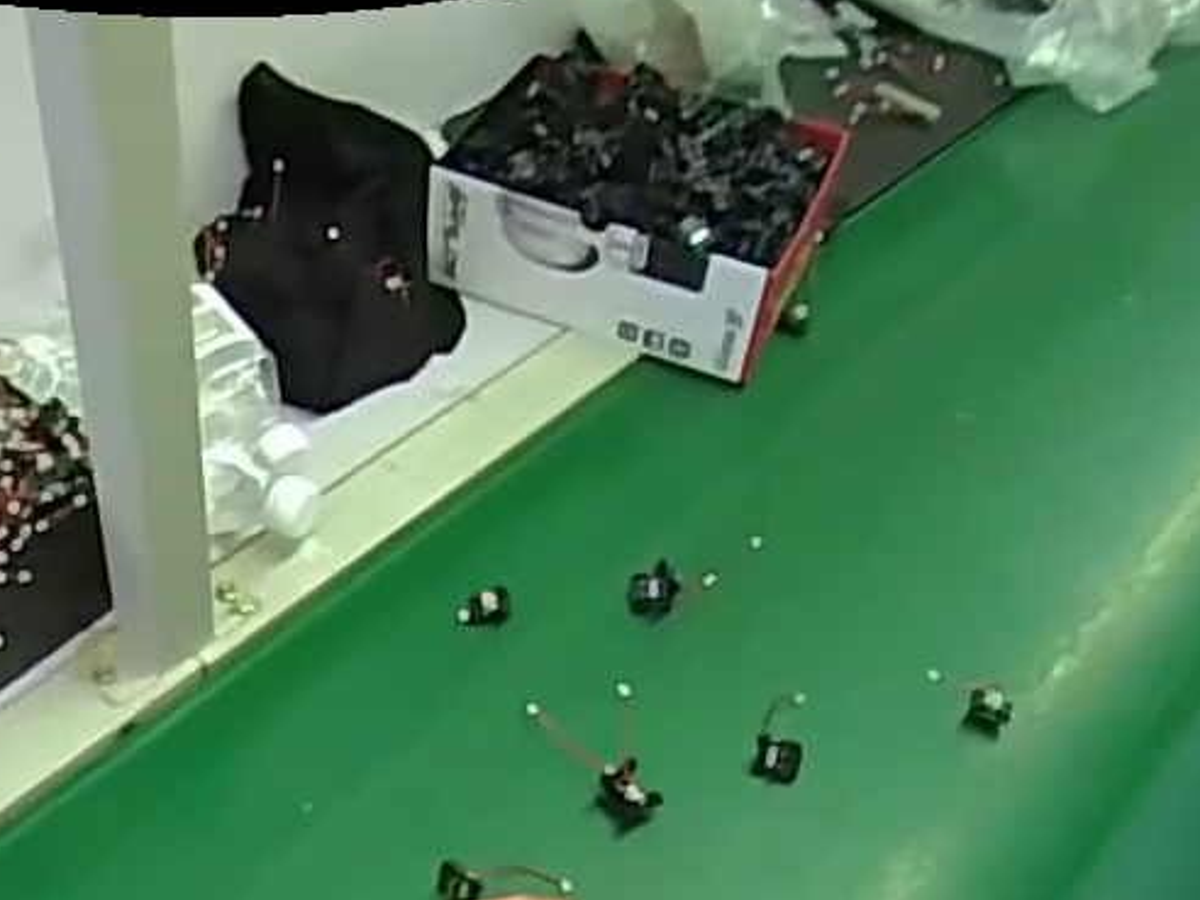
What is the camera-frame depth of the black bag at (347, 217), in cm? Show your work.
Edge pixels: (320, 93), (320, 416)
Physical size across the line of sight ≈ 21.5 cm
Size in the image = 416 - 93 = 323 px
Focal length ≈ 1410 px
Depth = focal length · physical size / size in the image = 1410 · 21.5 / 323 = 93.9 cm
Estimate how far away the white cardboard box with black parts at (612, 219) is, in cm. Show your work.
Edge pixels: (450, 146), (809, 264)
Physical size across the line of sight ≈ 26.4 cm
Size in the image = √((809 - 450)² + (264 - 146)²) = 378 px
Depth = focal length · physical size / size in the image = 1410 · 26.4 / 378 = 98.5 cm
